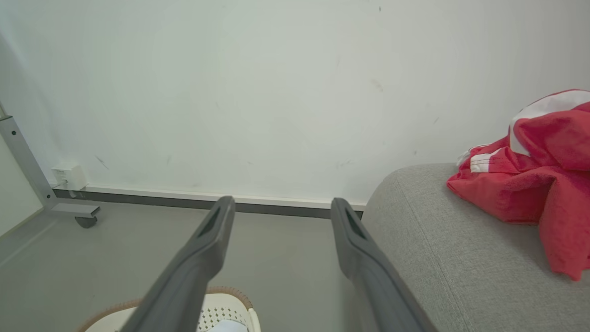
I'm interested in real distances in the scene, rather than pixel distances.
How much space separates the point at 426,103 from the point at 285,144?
1.249 ft

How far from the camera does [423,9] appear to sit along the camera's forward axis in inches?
21.69

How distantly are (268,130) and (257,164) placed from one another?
118 mm

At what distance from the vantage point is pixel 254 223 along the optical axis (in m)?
0.81

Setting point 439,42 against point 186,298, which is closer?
point 186,298

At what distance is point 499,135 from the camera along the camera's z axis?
64.3 cm

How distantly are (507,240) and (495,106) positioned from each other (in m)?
0.49

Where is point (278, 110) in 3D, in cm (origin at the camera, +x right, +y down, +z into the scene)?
(-4.7, -15.1, 68.6)

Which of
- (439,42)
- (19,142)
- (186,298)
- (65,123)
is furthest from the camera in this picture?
(65,123)

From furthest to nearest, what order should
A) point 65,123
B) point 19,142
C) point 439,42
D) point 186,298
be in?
point 65,123 → point 19,142 → point 439,42 → point 186,298

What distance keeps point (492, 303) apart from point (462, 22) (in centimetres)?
57.7

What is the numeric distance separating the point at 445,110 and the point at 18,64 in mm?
1235

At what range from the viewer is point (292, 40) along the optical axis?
608 mm

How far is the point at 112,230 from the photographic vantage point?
0.77m

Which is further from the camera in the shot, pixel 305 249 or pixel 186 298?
pixel 305 249

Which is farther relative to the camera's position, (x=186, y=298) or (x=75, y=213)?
(x=75, y=213)

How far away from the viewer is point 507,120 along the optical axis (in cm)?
62.5

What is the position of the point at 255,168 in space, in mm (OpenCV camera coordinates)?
(-127, 6, 776)

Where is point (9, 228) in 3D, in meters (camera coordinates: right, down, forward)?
(-0.838, 0.178, 0.636)

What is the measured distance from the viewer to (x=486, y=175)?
293 millimetres

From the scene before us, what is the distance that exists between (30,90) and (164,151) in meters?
0.47

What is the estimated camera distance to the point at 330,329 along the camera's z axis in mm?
505

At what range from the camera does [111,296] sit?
56.0 centimetres
